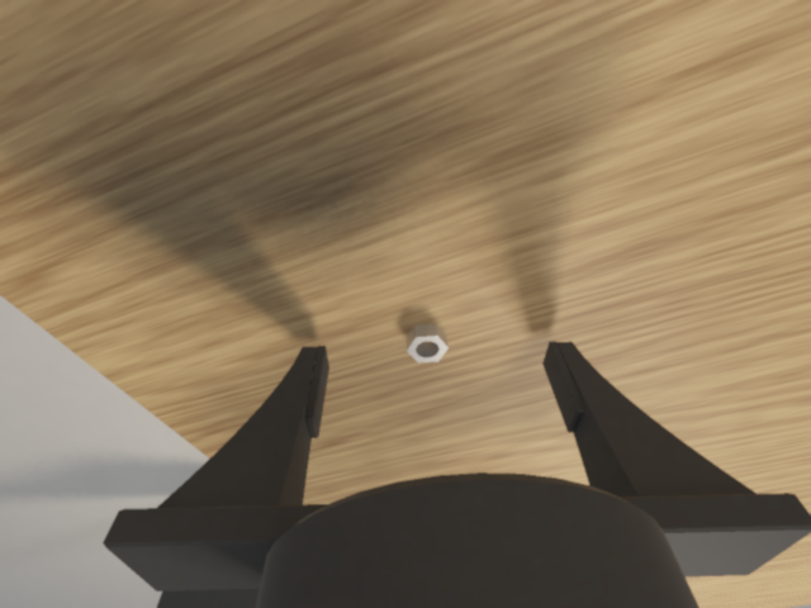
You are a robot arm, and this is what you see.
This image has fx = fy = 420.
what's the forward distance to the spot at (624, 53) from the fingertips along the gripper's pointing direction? For the fingertips to be even with the spot at (624, 53), the arm must advance 0.6 cm.
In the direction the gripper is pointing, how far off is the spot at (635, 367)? Moving straight along its axis, the tool tip reaches the level of the spot at (635, 367) after 0.6 cm.
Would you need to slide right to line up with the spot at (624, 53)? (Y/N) Y
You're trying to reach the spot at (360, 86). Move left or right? In this image, the spot at (360, 86) sits on the gripper's left.
